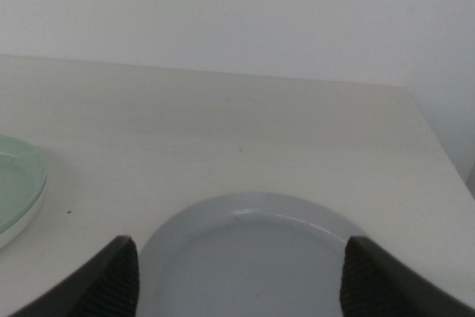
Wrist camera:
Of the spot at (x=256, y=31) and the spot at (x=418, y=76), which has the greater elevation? spot at (x=256, y=31)
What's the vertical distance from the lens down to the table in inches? 9.3
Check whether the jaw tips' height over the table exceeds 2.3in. yes
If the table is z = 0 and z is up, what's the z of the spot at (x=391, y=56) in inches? 1.7
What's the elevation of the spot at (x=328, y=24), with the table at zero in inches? 3.2
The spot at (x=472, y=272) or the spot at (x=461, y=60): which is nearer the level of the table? spot at (x=472, y=272)
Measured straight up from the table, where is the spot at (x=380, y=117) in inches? 0.0
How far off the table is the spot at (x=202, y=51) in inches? 1.2
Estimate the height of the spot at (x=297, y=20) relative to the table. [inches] 3.4
